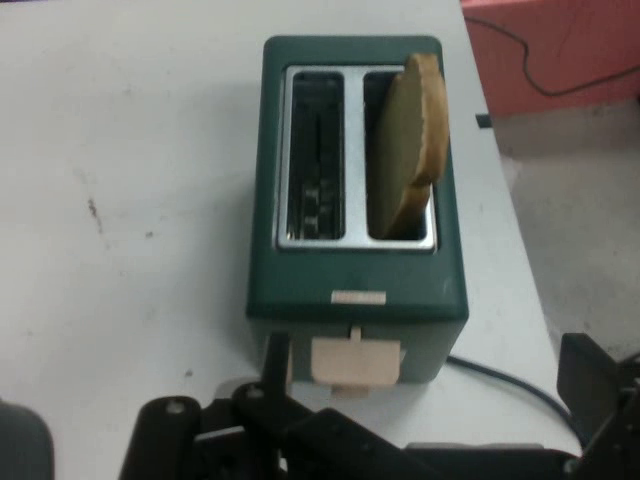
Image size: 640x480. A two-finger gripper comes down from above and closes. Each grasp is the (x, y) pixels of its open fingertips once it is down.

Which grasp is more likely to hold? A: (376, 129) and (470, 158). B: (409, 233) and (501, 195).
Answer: A

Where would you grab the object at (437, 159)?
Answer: [[387, 125], [455, 124]]

